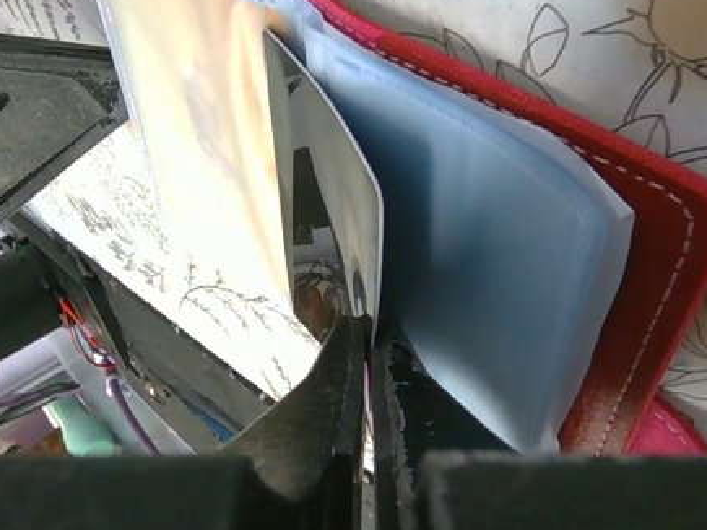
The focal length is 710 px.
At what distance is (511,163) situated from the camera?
9.5cm

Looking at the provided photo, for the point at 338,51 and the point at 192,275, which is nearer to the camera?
the point at 338,51

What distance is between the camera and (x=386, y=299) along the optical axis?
13.9 centimetres

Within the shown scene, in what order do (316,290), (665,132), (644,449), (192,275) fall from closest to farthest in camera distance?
(665,132)
(644,449)
(316,290)
(192,275)

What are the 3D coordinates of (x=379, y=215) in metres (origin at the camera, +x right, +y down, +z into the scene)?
(0.004, -0.008, 0.115)

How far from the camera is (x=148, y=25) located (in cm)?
15.9

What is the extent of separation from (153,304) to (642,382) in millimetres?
276

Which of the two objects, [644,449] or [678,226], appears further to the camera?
[644,449]

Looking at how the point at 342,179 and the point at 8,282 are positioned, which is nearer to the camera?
the point at 342,179

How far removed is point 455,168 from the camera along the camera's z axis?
0.342 ft

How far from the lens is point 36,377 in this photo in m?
0.782

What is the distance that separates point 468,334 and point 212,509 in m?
0.089

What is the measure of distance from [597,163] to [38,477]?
7.8cm

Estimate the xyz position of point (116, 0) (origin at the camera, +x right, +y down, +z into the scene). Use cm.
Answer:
(-5.5, -6.1, 16.2)

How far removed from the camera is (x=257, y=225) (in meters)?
0.178

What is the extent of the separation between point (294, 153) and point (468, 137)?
0.184ft

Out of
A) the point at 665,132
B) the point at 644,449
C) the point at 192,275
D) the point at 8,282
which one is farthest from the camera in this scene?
the point at 8,282

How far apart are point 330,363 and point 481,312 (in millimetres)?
25

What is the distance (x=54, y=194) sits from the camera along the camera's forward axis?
15.37 inches

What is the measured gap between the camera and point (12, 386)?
77.1 cm

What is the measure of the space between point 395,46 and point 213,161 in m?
0.077

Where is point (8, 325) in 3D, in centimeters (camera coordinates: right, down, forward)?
(-22.1, 3.9, 45.8)

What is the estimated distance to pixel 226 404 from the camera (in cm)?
32.9
